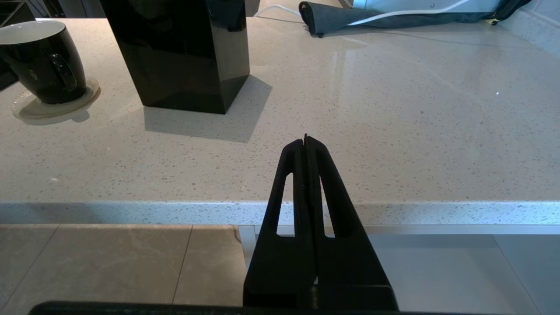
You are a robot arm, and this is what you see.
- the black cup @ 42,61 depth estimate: 370 mm.
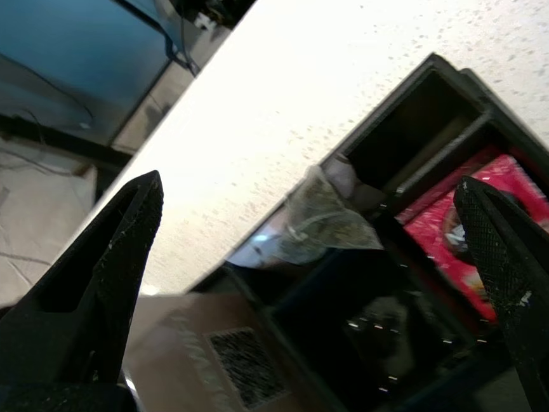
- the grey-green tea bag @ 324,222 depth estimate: 209 mm.
